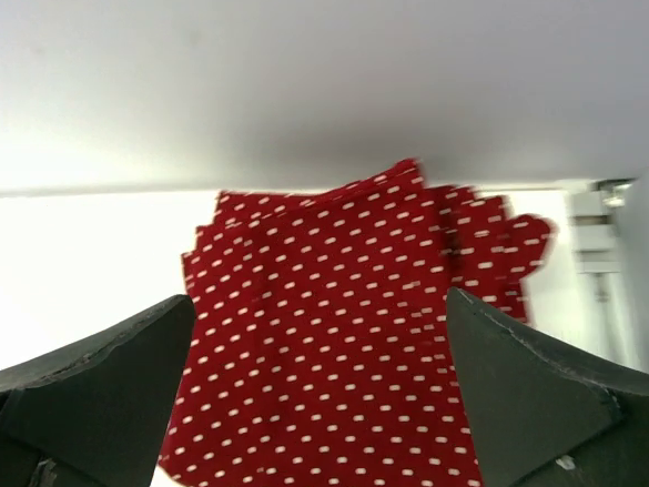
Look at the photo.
| closer one (the spot at column 11, row 423, the spot at column 579, row 227) | The spot at column 11, row 423 |
| the spot at column 241, row 425 depth from viewpoint | 0.263 metres |
| the spot at column 579, row 227 to the spot at column 11, row 423 dist | 0.358 metres |
